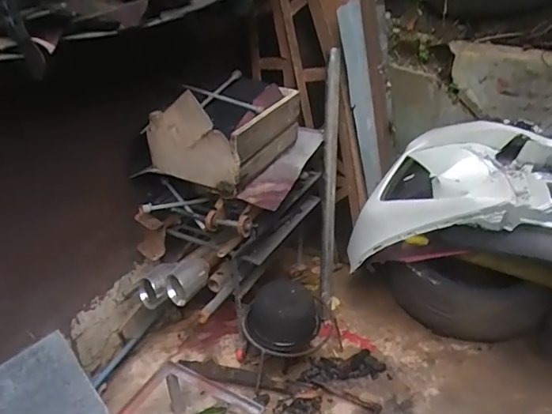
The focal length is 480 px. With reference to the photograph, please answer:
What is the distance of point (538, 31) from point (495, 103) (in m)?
0.27

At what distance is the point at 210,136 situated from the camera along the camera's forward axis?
1.32 metres

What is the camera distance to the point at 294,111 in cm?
155.6

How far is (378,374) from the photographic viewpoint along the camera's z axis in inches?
68.06

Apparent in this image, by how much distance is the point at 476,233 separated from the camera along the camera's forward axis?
167.1cm

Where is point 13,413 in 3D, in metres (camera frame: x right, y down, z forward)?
(-0.690, 0.545, 1.267)

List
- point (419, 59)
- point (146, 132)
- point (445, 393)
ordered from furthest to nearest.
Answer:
point (419, 59)
point (445, 393)
point (146, 132)

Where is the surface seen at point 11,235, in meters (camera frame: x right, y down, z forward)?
(-0.696, 0.076, 1.266)

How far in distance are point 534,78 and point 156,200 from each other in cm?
137.2

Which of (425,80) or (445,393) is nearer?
(445,393)

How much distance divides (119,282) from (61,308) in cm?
24.6

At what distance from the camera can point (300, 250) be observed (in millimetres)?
2192

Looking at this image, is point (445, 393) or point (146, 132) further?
point (445, 393)

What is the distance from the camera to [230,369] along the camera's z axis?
1.76 metres

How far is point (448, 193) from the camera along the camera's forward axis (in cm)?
162.3

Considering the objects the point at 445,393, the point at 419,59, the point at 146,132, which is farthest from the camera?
the point at 419,59

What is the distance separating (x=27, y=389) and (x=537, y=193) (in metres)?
1.56

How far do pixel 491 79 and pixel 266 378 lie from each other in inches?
52.19

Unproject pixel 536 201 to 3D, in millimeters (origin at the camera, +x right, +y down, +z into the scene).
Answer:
(767, -17, 1416)

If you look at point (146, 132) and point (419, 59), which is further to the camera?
point (419, 59)

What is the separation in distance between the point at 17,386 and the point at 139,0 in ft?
3.38

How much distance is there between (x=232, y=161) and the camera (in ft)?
4.46

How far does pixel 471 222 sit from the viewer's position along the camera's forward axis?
59.95 inches
